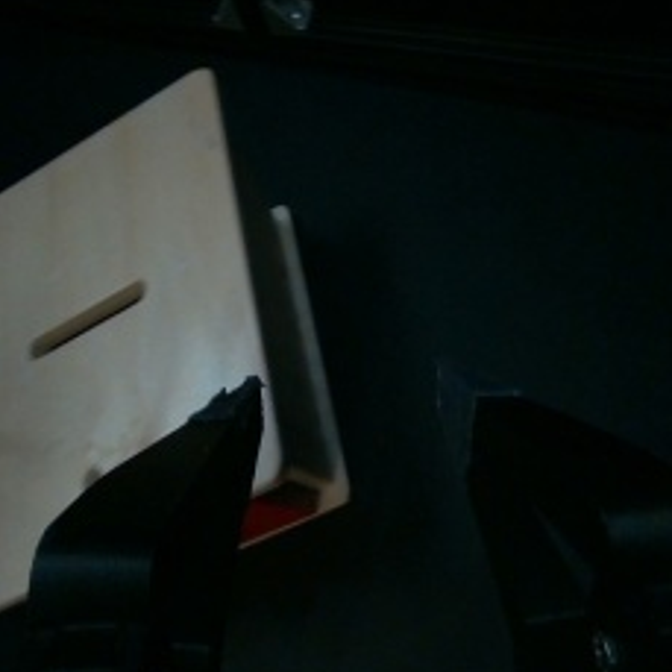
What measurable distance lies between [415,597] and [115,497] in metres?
0.198

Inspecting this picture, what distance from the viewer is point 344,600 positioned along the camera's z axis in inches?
9.89

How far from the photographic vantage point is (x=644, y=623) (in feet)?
0.224

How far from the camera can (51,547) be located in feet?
0.231

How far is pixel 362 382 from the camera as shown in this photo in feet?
0.910

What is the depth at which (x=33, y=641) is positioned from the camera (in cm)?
6.8

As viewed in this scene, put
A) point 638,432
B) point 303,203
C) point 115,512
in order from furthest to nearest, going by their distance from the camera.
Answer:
point 303,203 > point 638,432 > point 115,512

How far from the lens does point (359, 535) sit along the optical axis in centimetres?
25.7

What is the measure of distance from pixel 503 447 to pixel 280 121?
28.5 cm

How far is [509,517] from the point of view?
114 millimetres

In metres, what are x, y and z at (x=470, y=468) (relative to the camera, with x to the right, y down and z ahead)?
(0.036, 0.027, 0.125)

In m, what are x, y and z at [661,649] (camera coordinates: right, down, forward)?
(0.046, 0.033, 0.066)

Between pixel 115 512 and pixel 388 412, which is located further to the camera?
pixel 388 412

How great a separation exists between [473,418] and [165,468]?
7.5 centimetres

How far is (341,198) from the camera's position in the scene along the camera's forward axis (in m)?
0.311

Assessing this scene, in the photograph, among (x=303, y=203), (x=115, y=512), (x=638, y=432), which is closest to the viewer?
(x=115, y=512)

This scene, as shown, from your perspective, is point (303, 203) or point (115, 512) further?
point (303, 203)

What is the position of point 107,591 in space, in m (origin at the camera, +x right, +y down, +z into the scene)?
(-0.035, 0.029, 0.069)

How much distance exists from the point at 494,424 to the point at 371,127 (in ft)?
0.802

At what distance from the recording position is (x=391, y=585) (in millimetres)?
247

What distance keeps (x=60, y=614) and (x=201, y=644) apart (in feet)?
0.123

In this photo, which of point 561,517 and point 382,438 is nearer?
point 561,517
